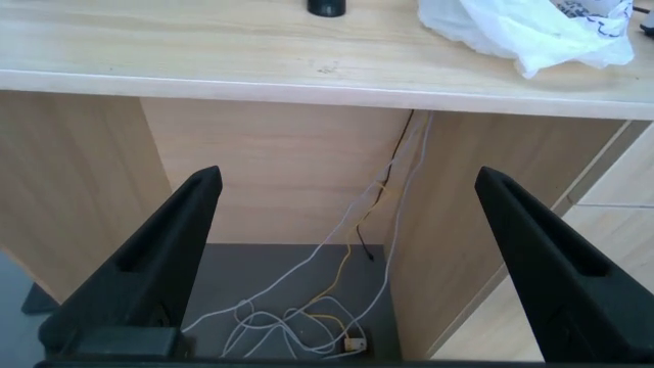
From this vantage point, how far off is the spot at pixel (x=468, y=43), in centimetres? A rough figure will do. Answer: 39 cm
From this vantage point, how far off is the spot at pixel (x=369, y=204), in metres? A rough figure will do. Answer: 1.17 m
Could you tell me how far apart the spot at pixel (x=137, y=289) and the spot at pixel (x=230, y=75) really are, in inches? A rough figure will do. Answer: 11 in
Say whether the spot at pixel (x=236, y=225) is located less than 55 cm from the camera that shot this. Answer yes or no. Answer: no
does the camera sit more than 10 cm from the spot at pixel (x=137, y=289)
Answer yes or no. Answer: no
